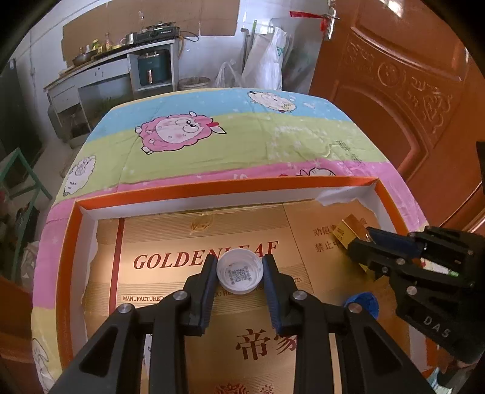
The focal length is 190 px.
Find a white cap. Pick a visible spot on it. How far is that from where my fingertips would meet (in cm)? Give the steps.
Where the fingertips would meet: at (240, 260), depth ≈ 13.1 cm
White cap: at (239, 268), depth ≈ 11.8 cm
Forward = object depth - fingertip depth = 11.8 - 13.1 = -1.3 cm
Right of the fingertips ≈ 0.0 cm
Down from the fingertips ≈ 0.2 cm
Distance = √(forward² + right² + down²) = √((-1.3)² + 0.0² + 0.2²) = 1.3 cm
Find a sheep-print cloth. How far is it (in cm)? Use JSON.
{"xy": [206, 134], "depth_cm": 22.6}
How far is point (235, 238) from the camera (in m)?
0.14
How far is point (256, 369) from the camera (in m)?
0.09
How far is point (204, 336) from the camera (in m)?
0.10
